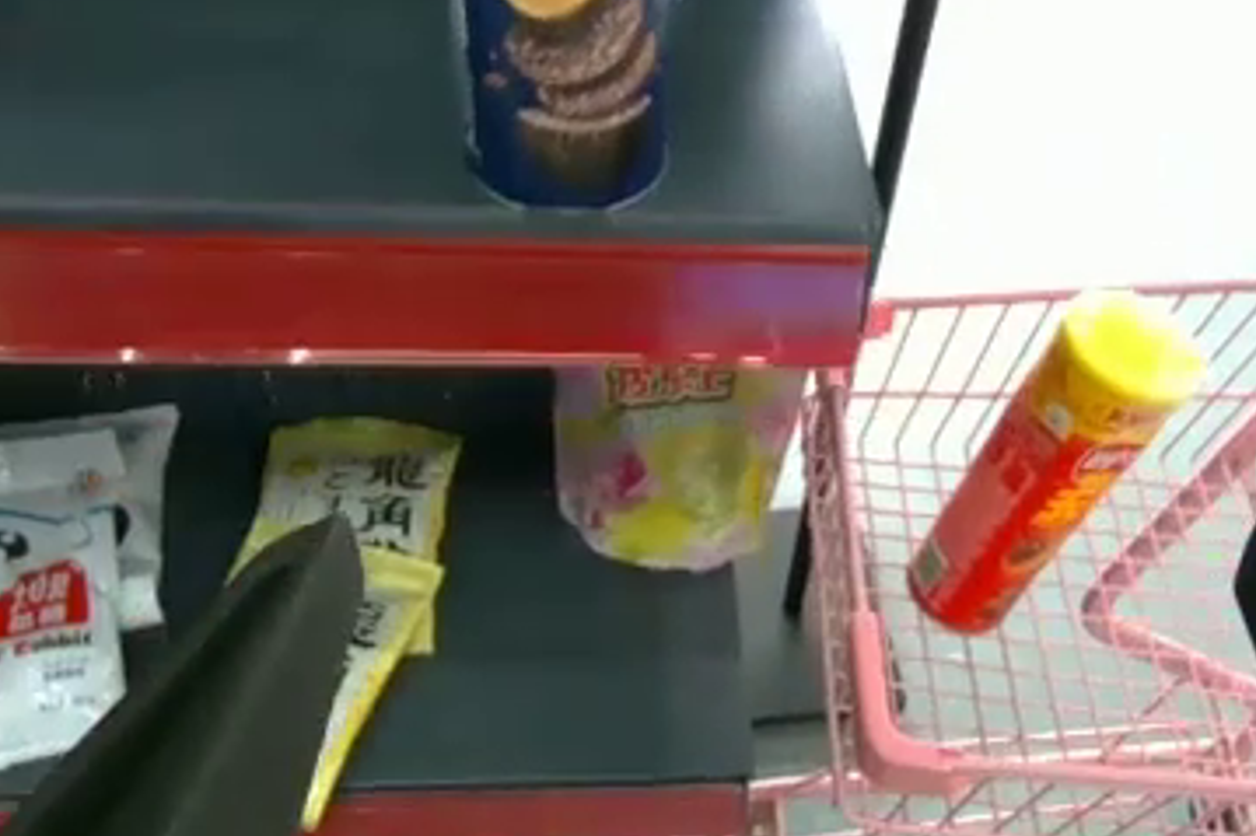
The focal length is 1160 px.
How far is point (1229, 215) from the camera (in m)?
2.022
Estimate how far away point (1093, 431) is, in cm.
52.9
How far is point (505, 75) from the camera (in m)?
0.322
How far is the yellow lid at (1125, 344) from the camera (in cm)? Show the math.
Physical span: about 6.3 cm
Endpoints: (1069, 312), (1194, 383)
Span in pixels = sqrt((1194 - 1069)^2 + (383 - 312)^2) = 144 px
Depth = focal length * physical span / span in pixels = 1160 * 6.3 / 144 = 50.8 cm
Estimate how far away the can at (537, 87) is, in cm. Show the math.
Physical span: about 5.5 cm
Endpoints: (467, 87), (659, 87)
Span in pixels = 659 - 467 = 192 px
Depth = focal length * physical span / span in pixels = 1160 * 5.5 / 192 = 33.2 cm
